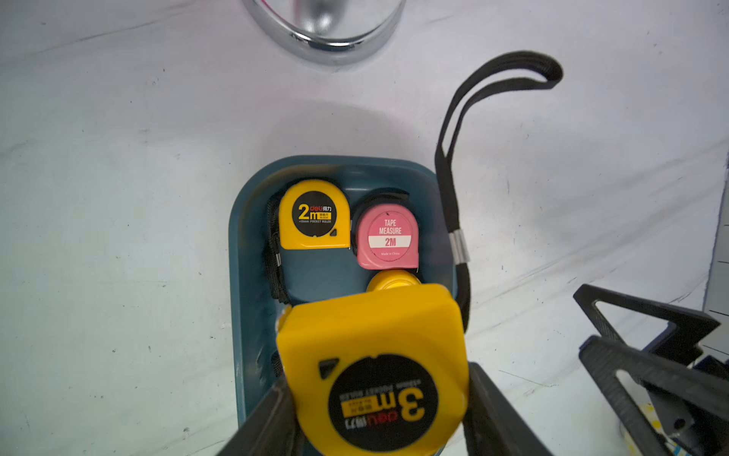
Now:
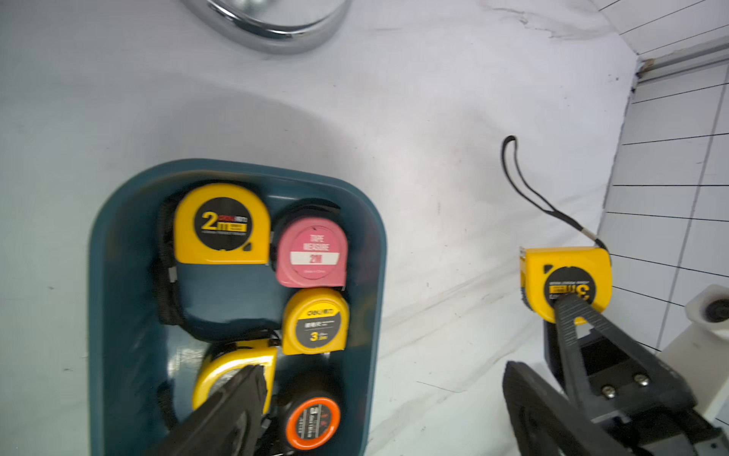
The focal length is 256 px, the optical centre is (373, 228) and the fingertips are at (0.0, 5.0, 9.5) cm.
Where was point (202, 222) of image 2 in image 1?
[298, 213]
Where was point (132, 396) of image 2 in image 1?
[257, 357]
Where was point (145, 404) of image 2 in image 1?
[264, 369]
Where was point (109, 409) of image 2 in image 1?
[245, 368]
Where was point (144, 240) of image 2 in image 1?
[258, 232]
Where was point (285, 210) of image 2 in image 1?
[361, 200]
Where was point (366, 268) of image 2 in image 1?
[437, 250]
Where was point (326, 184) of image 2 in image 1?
[396, 166]
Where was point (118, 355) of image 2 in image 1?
[247, 325]
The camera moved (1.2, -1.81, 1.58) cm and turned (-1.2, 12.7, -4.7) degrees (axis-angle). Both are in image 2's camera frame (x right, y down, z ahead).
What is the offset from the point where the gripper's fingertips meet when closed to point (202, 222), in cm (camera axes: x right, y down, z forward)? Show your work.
Match in image 1: (298, 213)
Lens distortion: small
Corrected for the turn = (298, 213) rotated by (1.2, -12.7, 4.7) degrees = (233, 197)
Disparity in x = 233 - 202 = 31 px
Pixels from centre = 233 - 373 = -140 px
Depth = (focal length * move right - pixels from centre * move ahead) / disparity = (256 * 1.2 - (-140) * 1.58) / 31 = (307.2 - (-221.2)) / 31 = 528.4 / 31 = 17.0 cm
Right of the camera = (x - centre x) * depth / focal length = (202 - 373) * 17.0 / 256 = -11.4 cm
Down from the camera = (y - centre y) * depth / focal length = (222 - 228) * 17.0 / 256 = -0.4 cm
From the fingertips = (right, down, depth) - fingertips = (-11.4, -0.4, 17.0) - (0.0, 5.0, 9.5) = (-11.4, -5.4, 7.5) cm
Between the fingers? no
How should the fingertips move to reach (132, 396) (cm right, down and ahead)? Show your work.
Match in image 1: (257, 357)
Lens distortion: small
Corrected for the turn = (257, 357) rotated by (1.2, -12.7, 4.7) degrees = (169, 355)
Disparity in y = 355 - 396 = -41 px
Pixels from centre = 355 - 228 = 127 px
Depth = (focal length * move down - pixels from centre * move ahead) / disparity = (256 * (-1.81) - 127 * 1.58) / (-41) = (-463.36 - 200.66) / (-41) = -664.02 / (-41) = 16.2 cm
Right of the camera ≈ -15.3 cm
Down from the camera ≈ 10.0 cm
From the fingertips = (right, down, depth) - fingertips = (-15.3, 10.0, 16.2) - (0.0, 5.0, 9.5) = (-15.3, 5.0, 6.7) cm
Between the fingers? no
